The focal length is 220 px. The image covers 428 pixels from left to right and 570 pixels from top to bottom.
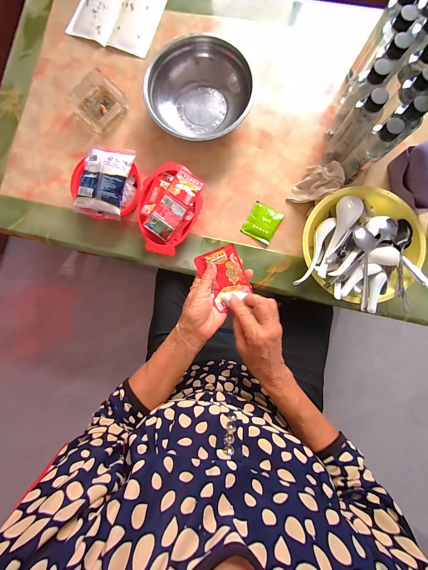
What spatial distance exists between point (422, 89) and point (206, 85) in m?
0.45

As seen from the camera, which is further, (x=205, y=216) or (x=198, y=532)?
(x=205, y=216)

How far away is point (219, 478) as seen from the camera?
0.715ft

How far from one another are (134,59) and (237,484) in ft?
3.03

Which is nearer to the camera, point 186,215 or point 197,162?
point 186,215

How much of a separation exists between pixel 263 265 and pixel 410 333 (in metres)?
0.91

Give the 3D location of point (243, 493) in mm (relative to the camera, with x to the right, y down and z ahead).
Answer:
(27, 193, 218)

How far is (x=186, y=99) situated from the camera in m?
0.57

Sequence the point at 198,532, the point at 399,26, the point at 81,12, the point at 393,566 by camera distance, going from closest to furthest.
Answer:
the point at 198,532, the point at 393,566, the point at 399,26, the point at 81,12

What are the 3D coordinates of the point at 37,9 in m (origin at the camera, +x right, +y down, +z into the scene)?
(-0.502, -0.784, 0.583)

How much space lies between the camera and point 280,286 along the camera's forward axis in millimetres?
563

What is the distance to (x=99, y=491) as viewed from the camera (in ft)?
0.68

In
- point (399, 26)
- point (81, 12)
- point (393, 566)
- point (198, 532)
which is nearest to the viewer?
point (198, 532)

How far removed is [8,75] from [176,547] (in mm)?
1053

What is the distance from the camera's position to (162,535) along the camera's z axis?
181 millimetres

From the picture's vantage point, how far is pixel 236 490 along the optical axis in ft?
0.71

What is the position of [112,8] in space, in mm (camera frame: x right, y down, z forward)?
(-278, -760, 568)

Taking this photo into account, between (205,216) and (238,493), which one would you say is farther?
(205,216)

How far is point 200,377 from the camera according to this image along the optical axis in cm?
40.3

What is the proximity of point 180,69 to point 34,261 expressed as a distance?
118.8 centimetres

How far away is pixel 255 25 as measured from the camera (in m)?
0.59

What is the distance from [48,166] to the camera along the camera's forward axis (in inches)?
22.72

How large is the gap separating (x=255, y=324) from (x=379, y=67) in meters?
0.50
